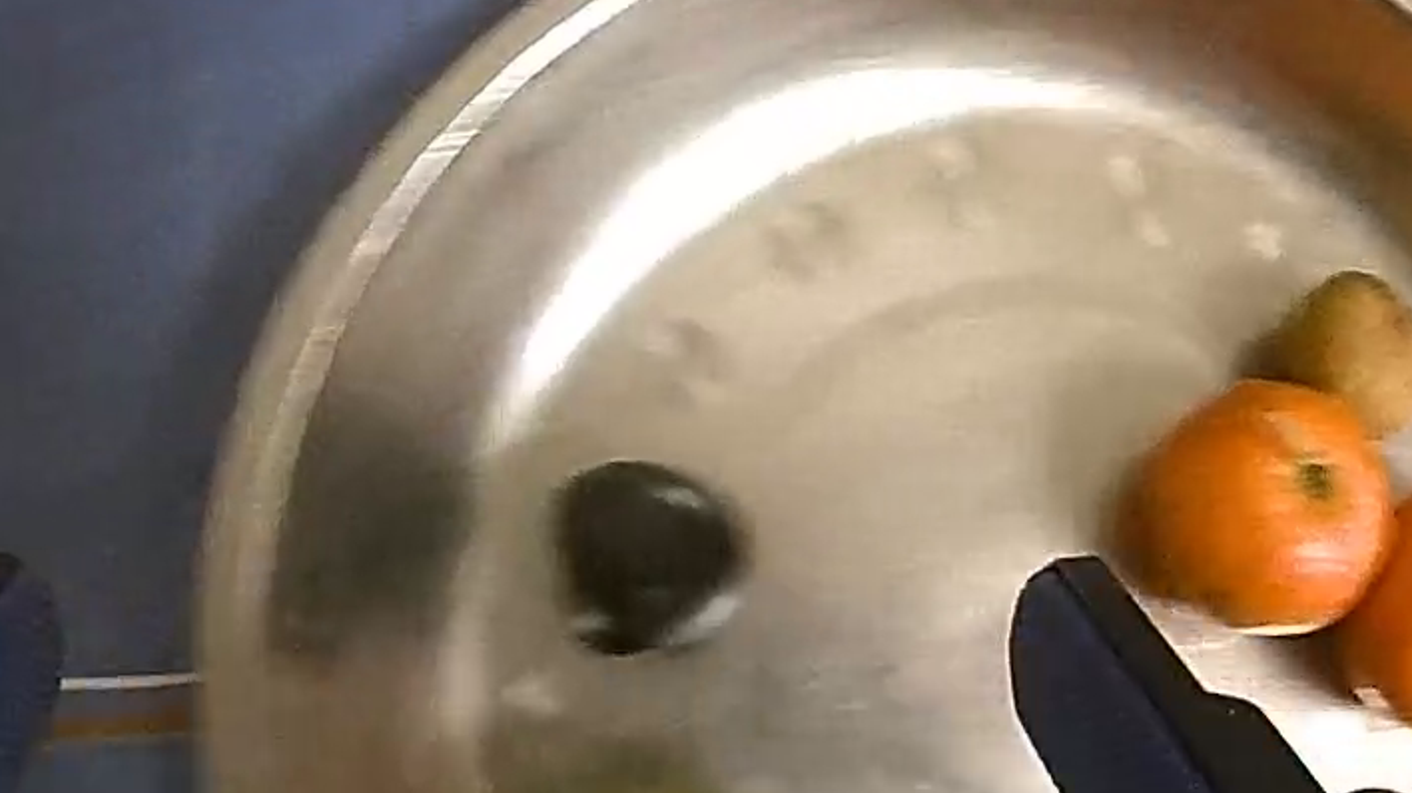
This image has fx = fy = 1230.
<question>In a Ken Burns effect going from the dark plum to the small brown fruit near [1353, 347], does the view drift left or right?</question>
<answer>right</answer>
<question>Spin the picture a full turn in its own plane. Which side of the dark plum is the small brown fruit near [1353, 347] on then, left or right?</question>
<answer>right</answer>
